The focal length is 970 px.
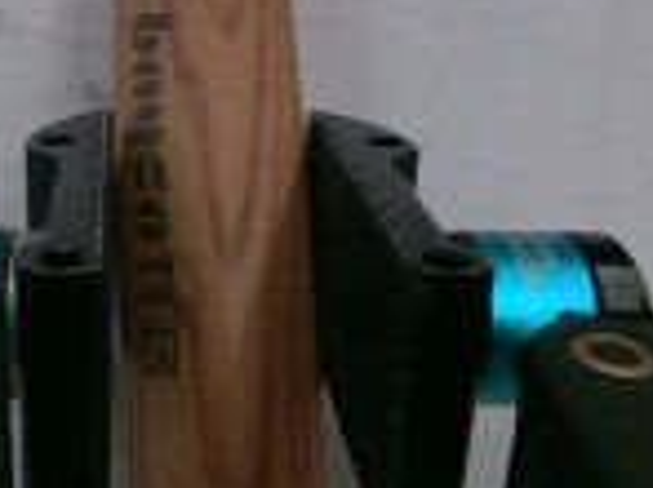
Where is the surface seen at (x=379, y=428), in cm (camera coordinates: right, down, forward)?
(0.4, 1.4, 7.9)

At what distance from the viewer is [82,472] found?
76mm

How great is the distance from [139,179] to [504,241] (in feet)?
0.104

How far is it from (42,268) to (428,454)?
1.28 inches

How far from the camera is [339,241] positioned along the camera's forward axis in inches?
3.36

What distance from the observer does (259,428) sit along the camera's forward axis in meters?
0.081

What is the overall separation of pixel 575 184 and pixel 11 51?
0.076 m

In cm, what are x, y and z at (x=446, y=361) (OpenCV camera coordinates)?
(0.8, 0.8, 7.5)

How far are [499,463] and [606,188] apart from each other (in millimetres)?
46

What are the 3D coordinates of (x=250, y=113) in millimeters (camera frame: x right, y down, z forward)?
(-7, -12, 88)

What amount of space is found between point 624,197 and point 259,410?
7.3 cm

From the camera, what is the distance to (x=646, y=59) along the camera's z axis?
0.145 meters

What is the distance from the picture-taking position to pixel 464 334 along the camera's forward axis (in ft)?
0.243

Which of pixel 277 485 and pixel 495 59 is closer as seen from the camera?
pixel 277 485

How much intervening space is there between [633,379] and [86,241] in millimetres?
39

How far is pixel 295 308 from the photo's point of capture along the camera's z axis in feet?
0.277

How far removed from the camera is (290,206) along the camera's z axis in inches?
3.43

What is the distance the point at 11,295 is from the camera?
0.071m

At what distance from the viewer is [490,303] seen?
7.4 centimetres
